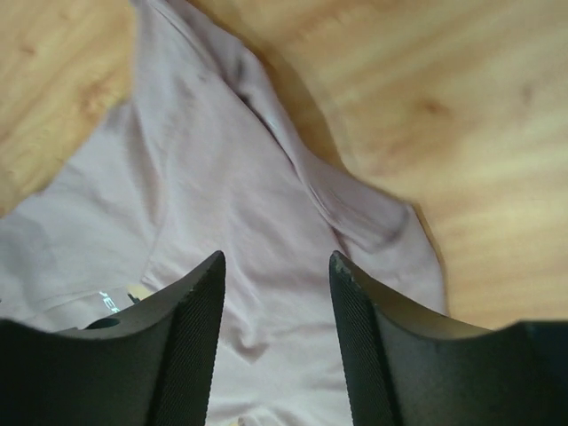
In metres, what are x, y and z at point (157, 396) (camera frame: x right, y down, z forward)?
(-0.026, 0.039, 0.072)

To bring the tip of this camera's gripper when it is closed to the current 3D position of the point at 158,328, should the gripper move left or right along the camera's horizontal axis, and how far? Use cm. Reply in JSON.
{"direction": "left", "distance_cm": 2.5}

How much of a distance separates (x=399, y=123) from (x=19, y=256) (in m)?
0.472

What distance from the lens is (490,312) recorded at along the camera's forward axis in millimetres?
204

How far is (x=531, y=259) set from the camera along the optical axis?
182 mm

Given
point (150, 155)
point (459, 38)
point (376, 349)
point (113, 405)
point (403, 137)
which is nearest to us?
point (113, 405)

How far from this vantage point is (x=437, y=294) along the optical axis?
211mm

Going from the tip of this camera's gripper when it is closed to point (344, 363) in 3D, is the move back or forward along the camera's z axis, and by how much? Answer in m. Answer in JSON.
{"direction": "back", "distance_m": 0.024}

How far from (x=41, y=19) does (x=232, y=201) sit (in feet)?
0.661

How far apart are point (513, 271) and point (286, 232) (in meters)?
0.135

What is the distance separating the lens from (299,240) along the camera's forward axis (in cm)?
23.4

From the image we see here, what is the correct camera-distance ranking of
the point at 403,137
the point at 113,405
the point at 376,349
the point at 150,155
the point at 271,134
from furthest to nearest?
1. the point at 150,155
2. the point at 271,134
3. the point at 403,137
4. the point at 376,349
5. the point at 113,405

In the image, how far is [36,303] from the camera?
0.461 meters

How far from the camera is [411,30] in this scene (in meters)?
0.163

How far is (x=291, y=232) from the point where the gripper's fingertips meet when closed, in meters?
0.085

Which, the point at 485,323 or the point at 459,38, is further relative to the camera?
the point at 485,323

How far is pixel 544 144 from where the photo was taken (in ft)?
0.523

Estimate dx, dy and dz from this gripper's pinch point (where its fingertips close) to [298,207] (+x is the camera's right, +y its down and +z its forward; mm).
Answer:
(13, -23, 74)

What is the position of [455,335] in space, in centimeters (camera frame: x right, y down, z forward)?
(3.2, 2.3, 6.2)

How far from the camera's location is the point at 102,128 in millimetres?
267

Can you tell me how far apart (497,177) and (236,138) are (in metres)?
0.146

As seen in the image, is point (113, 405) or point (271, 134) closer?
point (113, 405)

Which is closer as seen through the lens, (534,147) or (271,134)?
(534,147)

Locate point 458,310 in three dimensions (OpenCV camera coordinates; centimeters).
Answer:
(11.1, 6.1, 21.2)

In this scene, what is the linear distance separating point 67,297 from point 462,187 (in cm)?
44.3

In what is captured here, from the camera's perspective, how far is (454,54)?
160mm

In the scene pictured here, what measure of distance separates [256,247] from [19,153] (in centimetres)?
27.6
